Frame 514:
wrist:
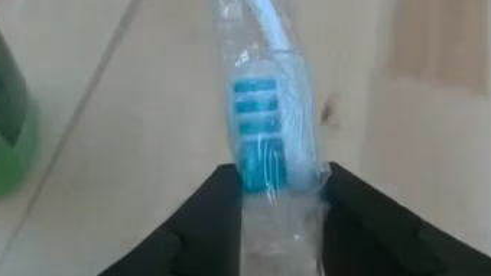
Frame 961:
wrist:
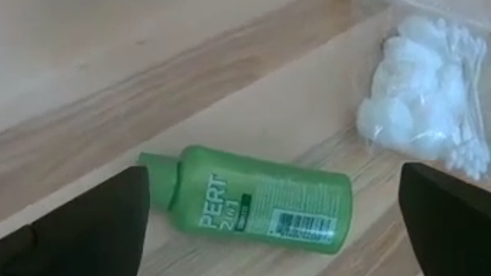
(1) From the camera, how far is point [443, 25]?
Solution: About 10.3 in.
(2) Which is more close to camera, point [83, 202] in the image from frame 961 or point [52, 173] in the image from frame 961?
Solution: Point [83, 202] in the image from frame 961.
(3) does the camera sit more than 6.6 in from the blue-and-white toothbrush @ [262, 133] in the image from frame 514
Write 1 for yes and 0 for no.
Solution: 0
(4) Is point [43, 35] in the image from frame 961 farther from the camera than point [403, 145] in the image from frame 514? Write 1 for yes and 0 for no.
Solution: 1
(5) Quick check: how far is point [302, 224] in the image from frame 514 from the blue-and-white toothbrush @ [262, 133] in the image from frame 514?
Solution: About 0.8 in.
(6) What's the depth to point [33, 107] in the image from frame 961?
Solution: About 8.0 in.
